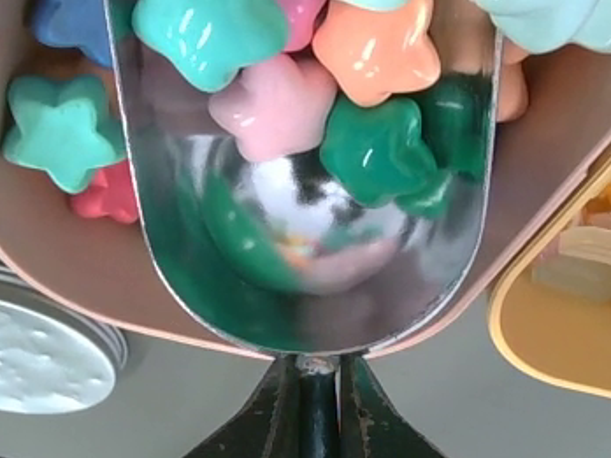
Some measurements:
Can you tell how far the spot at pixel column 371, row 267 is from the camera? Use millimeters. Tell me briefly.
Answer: 128 mm.
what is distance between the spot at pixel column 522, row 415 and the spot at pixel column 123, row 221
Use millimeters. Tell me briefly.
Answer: Somewhere around 194 mm.
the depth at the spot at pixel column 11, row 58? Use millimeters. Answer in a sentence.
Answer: The spot at pixel column 11, row 58 sits about 126 mm away.
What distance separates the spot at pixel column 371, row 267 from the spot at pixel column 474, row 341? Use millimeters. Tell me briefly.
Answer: About 121 mm.
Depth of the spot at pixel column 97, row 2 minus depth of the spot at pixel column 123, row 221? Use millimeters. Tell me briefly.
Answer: Just about -37 mm.
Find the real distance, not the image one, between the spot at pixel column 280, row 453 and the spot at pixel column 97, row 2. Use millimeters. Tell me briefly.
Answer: ~80 mm
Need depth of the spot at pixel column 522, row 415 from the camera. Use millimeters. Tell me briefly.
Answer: Roughly 277 mm from the viewpoint.
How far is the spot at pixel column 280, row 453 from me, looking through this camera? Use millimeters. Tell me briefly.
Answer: Roughly 88 mm from the viewpoint.
